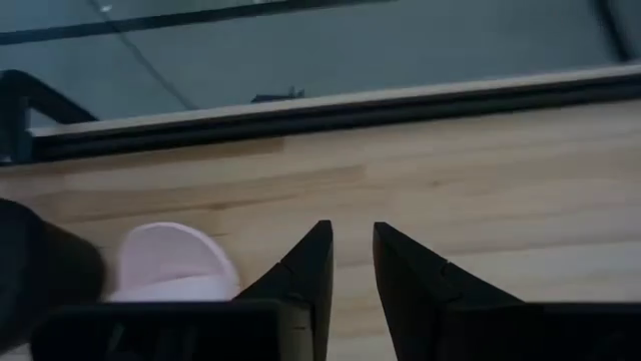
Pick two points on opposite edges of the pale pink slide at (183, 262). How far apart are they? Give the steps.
Real size ~ 9.7 cm
Endpoints: (118, 262), (230, 262)
Size in the image = 230 - 118 = 112 px
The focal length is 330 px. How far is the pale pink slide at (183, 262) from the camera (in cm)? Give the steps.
Distance = focal length * real size / size in the image = 330 * 9.7 / 112 = 28.6 cm
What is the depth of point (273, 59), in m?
1.379
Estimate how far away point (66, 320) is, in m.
0.035
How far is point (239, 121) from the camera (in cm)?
31.6
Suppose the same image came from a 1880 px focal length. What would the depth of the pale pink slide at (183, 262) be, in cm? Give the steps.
Distance = focal length * real size / size in the image = 1880 * 9.7 / 112 = 162.8 cm
